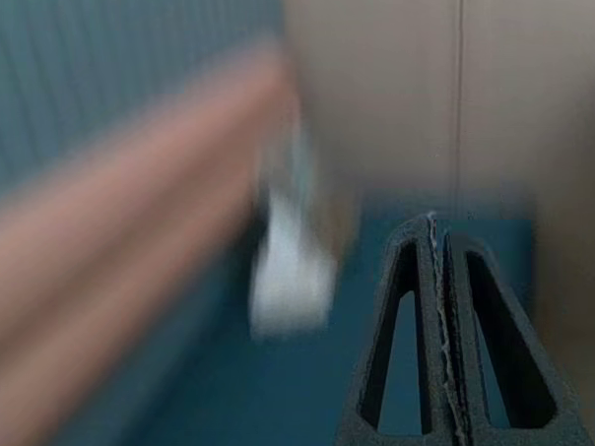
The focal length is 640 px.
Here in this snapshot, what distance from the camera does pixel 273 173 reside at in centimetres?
108.9

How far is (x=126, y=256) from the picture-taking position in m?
0.815

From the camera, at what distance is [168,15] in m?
0.985

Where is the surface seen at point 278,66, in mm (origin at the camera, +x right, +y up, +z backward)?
(-29, 284, -1215)

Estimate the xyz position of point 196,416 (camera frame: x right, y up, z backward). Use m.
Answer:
(-0.133, -0.262, -0.874)

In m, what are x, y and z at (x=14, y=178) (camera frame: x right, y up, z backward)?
(-0.295, 0.045, -0.727)

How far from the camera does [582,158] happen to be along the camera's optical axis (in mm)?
1386

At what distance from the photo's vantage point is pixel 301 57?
144.0cm

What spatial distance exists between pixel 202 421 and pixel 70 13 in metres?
0.530

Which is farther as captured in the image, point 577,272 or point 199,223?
point 577,272

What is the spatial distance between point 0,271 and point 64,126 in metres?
0.216

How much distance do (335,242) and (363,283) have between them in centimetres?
9.1

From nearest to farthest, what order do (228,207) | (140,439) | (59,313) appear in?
(59,313) → (140,439) → (228,207)

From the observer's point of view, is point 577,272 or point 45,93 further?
point 577,272

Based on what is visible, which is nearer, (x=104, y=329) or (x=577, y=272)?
(x=104, y=329)

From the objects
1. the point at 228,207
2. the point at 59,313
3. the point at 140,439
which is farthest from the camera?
the point at 228,207

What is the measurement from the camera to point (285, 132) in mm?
1208

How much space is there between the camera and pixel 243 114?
1.082m

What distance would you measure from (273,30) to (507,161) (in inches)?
23.22

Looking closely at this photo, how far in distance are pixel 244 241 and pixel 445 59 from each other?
589 millimetres

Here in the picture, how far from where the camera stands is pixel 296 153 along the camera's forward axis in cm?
116.1

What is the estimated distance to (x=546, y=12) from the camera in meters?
1.275

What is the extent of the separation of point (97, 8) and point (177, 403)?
52.4 centimetres
